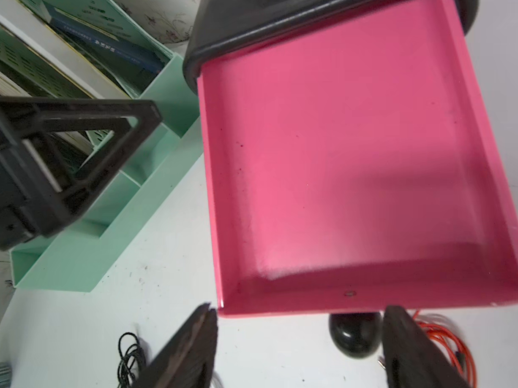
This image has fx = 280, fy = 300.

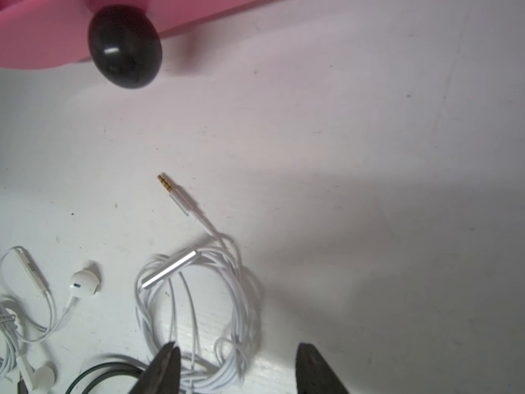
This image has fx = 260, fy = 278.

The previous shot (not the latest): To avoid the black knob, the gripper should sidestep left.
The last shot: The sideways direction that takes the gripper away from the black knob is right.
